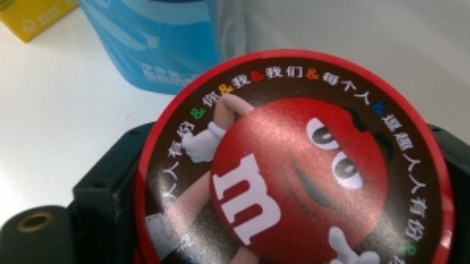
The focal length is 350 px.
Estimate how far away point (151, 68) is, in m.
0.14
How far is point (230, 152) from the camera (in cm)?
7.4
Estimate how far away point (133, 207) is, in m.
0.07
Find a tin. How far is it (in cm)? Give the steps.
Pixel: (293, 187)
Edges: (138, 177), (448, 177)
Span in the image = 448 - 138 = 310 px
Real span ≈ 6.6 cm
Depth = focal length × real span / span in the image = 350 × 6.6 / 310 = 7.5 cm
